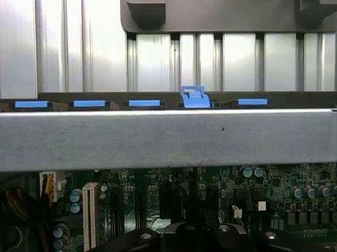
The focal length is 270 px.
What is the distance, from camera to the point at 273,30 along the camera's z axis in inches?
9.66

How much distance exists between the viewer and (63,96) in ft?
0.78

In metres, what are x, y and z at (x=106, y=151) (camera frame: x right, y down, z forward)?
(-0.018, 0.007, 0.080)

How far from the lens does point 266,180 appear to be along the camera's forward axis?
9.24 inches

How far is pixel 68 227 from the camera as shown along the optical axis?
23.5 cm

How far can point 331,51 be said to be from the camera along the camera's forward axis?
0.25m

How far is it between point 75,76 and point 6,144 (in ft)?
0.59

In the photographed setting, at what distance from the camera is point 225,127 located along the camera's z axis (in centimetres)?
8.0

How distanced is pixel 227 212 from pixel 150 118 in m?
0.18

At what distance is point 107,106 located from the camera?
102 millimetres

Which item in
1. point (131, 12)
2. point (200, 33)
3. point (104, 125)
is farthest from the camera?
point (200, 33)

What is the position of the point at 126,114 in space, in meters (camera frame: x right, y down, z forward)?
(-0.012, -0.004, 0.079)

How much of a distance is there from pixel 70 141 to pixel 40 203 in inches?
5.38

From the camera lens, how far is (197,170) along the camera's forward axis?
0.769ft

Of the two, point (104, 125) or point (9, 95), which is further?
point (9, 95)

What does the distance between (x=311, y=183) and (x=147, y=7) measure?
0.21 m

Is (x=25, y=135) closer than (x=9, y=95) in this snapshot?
Yes

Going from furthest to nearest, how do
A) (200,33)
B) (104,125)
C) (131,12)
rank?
(200,33), (131,12), (104,125)

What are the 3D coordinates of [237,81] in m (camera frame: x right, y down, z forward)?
(0.066, -0.042, 0.250)

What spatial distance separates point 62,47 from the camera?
24.8 cm

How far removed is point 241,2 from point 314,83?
0.10 m

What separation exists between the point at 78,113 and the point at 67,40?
0.20 m

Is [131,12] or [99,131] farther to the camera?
[131,12]
